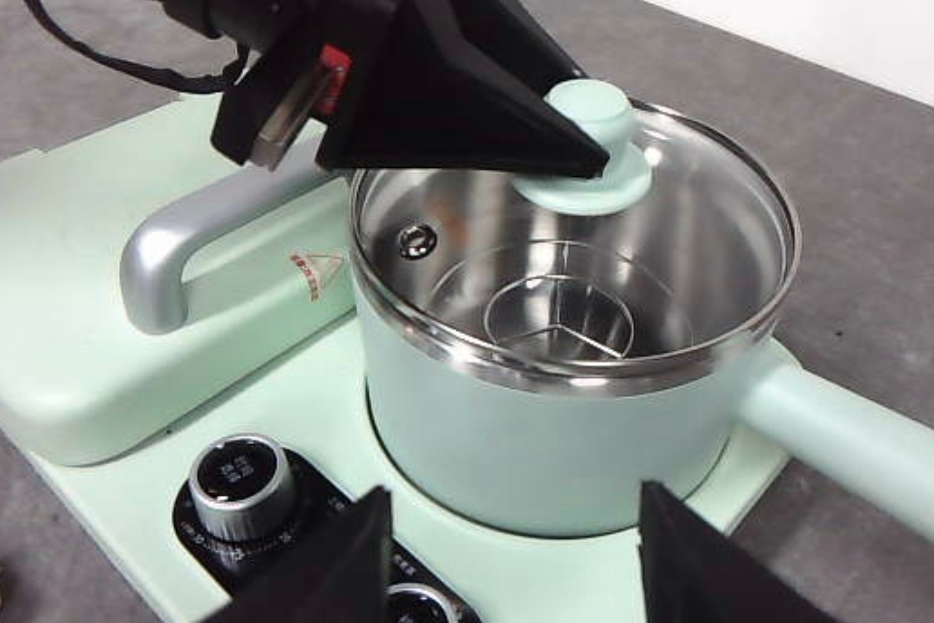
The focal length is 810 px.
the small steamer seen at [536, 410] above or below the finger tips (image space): above
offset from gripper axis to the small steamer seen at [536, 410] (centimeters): 0.6 to the right, then 4.2 down
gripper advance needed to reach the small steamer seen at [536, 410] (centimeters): 11.3
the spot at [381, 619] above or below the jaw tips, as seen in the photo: below
